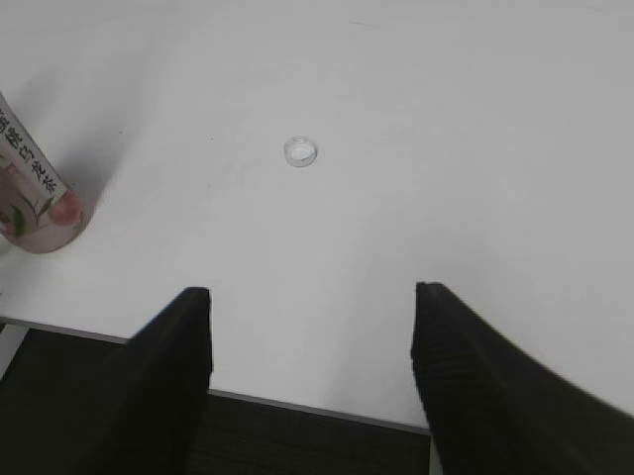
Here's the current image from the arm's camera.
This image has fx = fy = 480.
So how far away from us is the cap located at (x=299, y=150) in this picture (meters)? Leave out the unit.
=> 0.470
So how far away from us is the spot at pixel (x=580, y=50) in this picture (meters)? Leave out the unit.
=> 0.541
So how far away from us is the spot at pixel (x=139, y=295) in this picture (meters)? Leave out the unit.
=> 0.390
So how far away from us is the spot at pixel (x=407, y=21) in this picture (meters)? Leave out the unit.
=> 0.583
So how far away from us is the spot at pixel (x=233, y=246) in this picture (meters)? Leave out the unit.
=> 0.412
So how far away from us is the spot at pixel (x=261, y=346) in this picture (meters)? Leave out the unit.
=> 0.362
